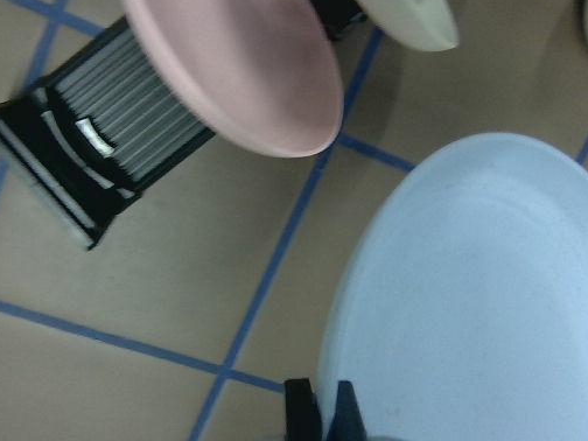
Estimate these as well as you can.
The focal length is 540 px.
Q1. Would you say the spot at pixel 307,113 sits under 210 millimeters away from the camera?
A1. no

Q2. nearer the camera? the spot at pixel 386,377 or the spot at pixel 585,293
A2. the spot at pixel 386,377

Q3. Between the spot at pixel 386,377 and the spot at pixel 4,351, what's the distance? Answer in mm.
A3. 388 millimeters

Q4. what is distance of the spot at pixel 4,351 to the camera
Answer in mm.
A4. 462 millimeters

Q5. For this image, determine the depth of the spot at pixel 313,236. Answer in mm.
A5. 495 millimeters

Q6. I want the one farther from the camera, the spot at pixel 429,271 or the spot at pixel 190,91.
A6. the spot at pixel 190,91

